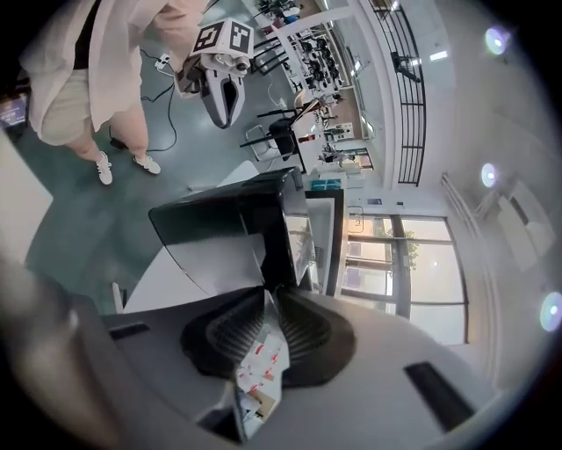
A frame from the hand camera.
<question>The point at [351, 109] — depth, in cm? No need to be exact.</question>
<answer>479 centimeters</answer>
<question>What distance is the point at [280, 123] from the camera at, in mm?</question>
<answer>1421 millimeters</answer>
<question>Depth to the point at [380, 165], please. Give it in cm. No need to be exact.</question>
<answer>396 centimeters</answer>
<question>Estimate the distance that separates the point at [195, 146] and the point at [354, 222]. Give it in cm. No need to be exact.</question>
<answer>421 centimeters</answer>
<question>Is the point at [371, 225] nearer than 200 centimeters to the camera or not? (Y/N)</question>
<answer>N</answer>
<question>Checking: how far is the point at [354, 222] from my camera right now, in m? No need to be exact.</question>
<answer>3.69 meters</answer>
